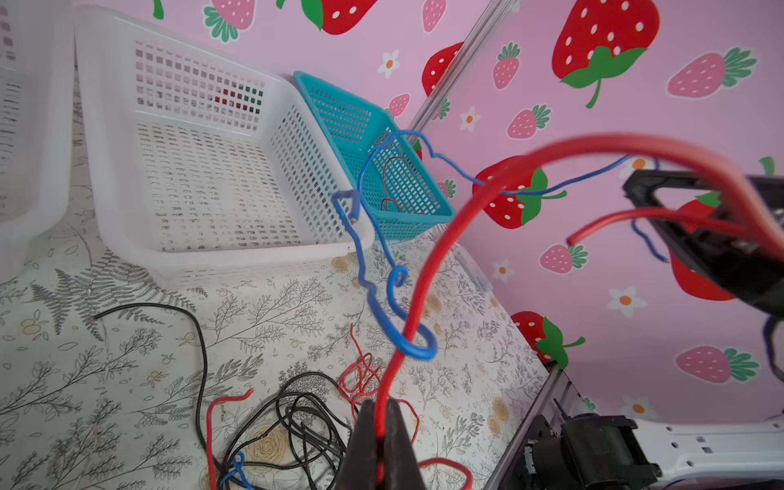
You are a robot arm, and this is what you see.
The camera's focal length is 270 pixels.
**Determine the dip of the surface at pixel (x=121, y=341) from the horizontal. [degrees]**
0

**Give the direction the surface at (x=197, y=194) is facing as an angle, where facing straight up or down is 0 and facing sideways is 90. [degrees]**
1

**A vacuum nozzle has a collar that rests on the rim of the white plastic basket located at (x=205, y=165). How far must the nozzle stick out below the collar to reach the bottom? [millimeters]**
104

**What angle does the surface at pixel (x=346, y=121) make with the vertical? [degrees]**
13

